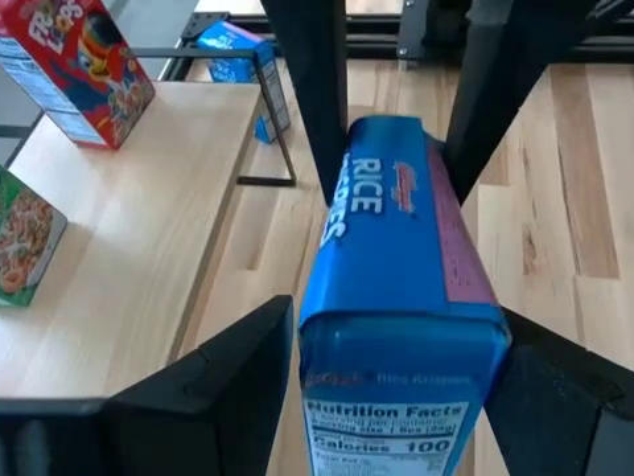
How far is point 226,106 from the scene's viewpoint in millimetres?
373

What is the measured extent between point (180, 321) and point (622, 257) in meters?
0.41

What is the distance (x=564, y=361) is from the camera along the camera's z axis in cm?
6.7

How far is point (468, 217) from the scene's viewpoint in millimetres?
448

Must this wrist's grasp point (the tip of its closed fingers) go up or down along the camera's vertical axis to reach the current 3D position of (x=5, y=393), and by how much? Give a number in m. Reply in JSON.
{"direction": "down", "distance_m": 0.076}

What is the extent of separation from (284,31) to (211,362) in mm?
73

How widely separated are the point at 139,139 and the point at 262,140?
0.20 metres

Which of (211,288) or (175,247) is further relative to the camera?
(211,288)

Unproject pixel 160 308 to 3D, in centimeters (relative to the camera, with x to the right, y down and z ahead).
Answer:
(-10.2, 4.6, 28.6)

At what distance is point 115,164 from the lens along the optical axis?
35.7cm

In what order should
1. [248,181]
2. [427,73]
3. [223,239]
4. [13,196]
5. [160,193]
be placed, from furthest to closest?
[427,73] → [248,181] → [223,239] → [160,193] → [13,196]

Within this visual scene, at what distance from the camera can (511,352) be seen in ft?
0.26

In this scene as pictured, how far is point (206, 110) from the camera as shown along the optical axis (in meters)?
0.37

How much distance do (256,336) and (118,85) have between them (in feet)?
1.11

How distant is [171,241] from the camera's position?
312mm

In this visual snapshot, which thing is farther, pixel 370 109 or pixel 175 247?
pixel 370 109

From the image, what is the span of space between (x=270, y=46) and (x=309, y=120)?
0.39 m

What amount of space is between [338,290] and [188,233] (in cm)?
25.2

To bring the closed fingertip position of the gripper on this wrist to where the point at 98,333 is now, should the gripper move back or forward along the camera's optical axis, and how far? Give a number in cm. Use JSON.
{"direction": "forward", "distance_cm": 17.6}

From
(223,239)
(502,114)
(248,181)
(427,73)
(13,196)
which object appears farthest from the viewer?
(427,73)

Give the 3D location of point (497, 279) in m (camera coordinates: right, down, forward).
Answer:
(0.178, 0.041, 0.409)

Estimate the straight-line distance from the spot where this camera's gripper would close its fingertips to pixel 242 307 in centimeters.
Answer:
34.8

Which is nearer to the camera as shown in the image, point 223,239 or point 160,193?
point 160,193

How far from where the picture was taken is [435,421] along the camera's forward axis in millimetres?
89

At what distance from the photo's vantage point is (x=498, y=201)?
45.2 cm

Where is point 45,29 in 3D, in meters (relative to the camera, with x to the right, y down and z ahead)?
(-0.176, -0.135, 0.289)

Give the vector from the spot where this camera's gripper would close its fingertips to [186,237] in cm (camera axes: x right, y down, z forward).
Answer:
(-10.9, -2.0, 20.3)
